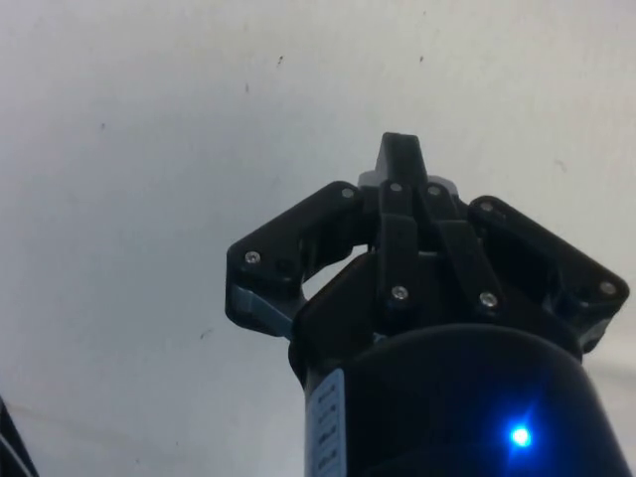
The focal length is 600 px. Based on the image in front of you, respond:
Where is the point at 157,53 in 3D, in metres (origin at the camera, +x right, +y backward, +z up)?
(-0.114, -0.428, 0.138)

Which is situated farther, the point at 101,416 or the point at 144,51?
the point at 101,416

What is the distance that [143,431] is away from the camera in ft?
2.183

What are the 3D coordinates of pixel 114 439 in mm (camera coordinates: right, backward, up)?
(-227, -674, -211)

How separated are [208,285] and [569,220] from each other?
318 millimetres

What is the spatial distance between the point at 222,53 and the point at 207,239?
162mm

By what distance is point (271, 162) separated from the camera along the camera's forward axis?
47.7 centimetres

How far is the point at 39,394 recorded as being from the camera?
63.2cm

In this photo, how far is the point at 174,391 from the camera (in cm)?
62.9

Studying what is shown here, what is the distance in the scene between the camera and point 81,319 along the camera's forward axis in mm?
572

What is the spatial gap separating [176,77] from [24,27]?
0.346 ft

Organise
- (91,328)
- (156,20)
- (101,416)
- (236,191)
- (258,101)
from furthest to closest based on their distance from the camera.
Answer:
(101,416) > (91,328) > (236,191) > (258,101) > (156,20)

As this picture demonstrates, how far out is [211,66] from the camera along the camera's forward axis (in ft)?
1.421

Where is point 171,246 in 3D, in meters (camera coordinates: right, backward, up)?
(-0.129, -0.524, 0.002)

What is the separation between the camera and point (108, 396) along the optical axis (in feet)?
2.077

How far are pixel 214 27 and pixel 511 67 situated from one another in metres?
0.211

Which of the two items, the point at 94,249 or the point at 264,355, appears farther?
the point at 264,355

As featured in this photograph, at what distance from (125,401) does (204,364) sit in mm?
104

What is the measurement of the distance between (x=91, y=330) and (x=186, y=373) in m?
0.101

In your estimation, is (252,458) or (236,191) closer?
(236,191)

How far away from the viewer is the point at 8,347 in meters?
0.594

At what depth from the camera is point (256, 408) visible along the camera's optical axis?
64.5 cm

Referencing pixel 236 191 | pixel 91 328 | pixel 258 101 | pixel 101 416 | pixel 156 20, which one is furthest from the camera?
pixel 101 416
